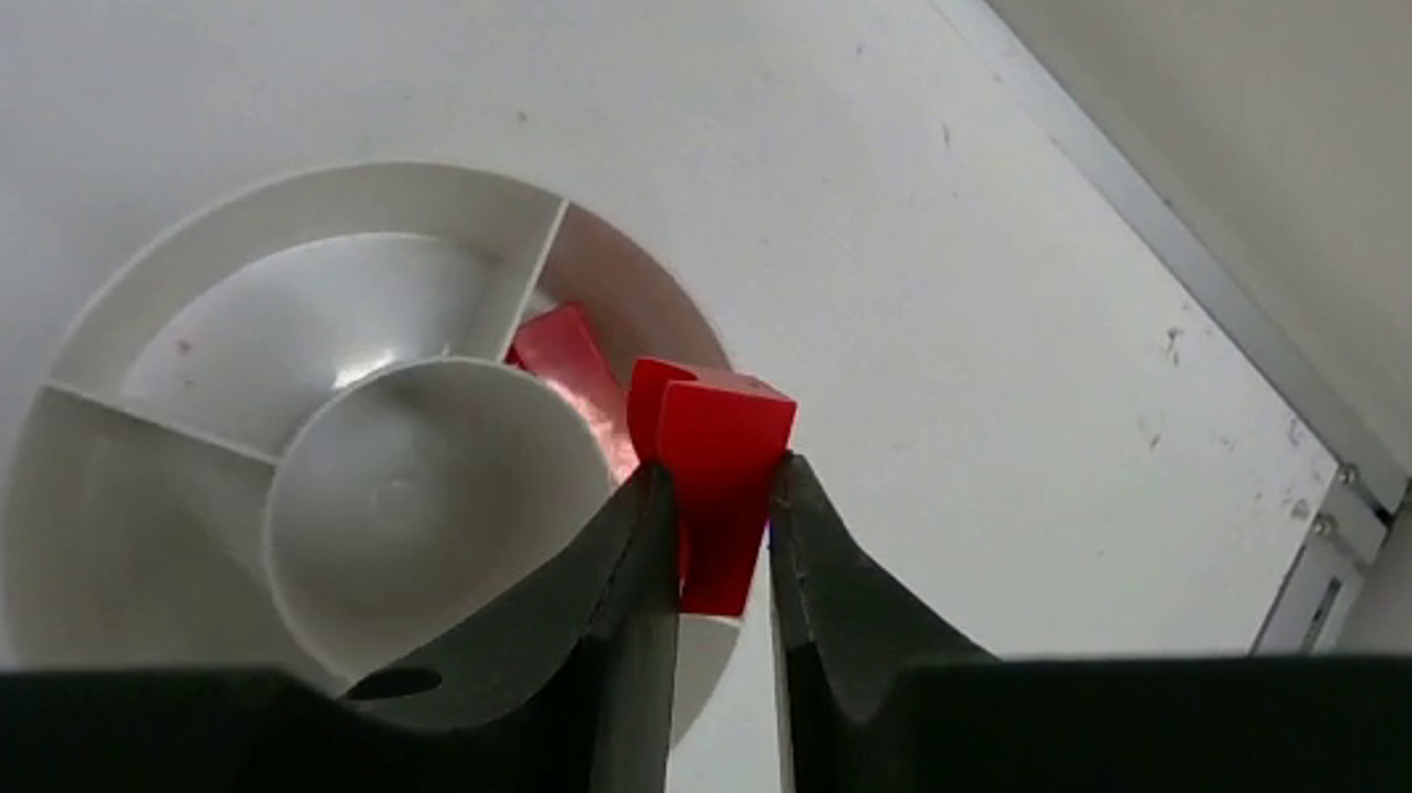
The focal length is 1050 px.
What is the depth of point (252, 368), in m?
0.265
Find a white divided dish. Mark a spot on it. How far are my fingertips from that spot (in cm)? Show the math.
Where the fingertips would meet: pixel (727, 481), depth: about 14.9 cm
White divided dish: pixel (286, 463), depth: about 17.8 cm
Forward = object depth - fingertip depth = 17.8 - 14.9 = 2.9 cm
Right of the fingertips: about -7.7 cm
Down from the fingertips: about 0.1 cm
Distance = sqrt(forward^2 + right^2 + down^2) = sqrt(2.9^2 + (-7.7)^2 + 0.1^2) = 8.2 cm
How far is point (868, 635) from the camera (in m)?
0.083
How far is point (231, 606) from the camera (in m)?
0.264
